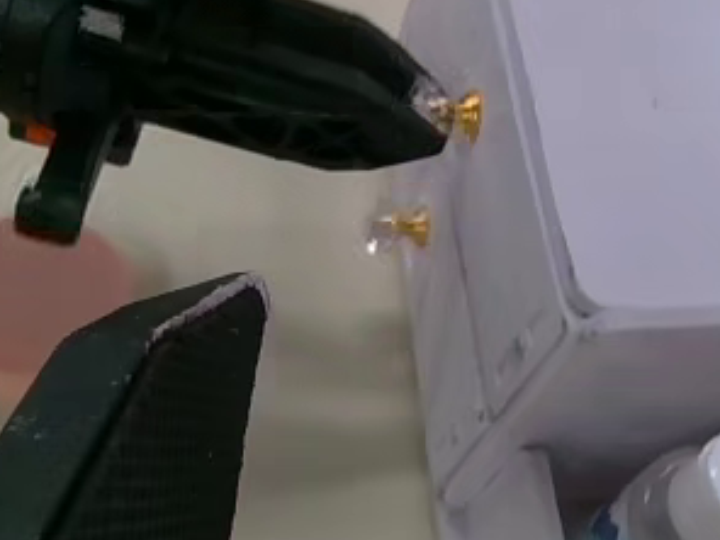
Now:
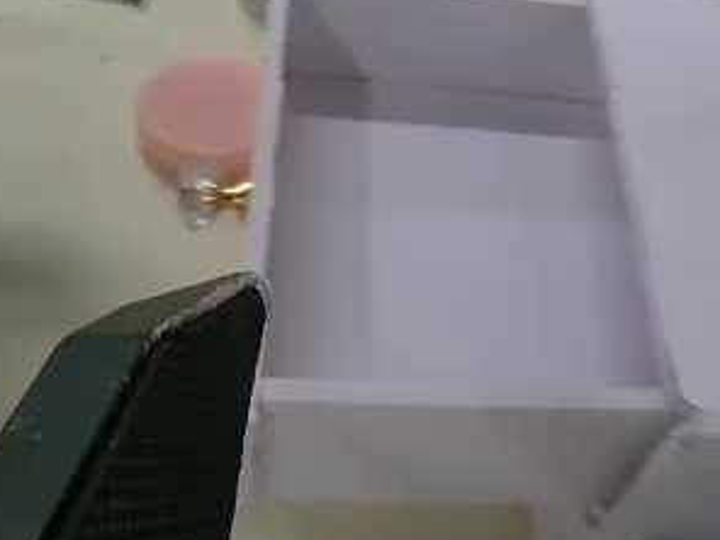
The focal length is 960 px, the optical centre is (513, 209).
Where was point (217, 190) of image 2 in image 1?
hidden
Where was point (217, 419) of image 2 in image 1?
on the gripper
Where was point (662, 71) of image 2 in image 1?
out of view
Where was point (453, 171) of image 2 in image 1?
hidden
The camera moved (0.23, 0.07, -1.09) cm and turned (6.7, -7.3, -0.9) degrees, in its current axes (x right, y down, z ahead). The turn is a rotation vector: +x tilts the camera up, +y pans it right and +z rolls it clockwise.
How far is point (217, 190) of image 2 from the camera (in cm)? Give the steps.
In image 1: hidden, so can't triangulate
Depth by eye ≈ 35.0 cm
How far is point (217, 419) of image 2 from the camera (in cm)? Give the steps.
In image 1: it moves with the camera, so can't triangulate
Depth by eye ≈ 8.5 cm
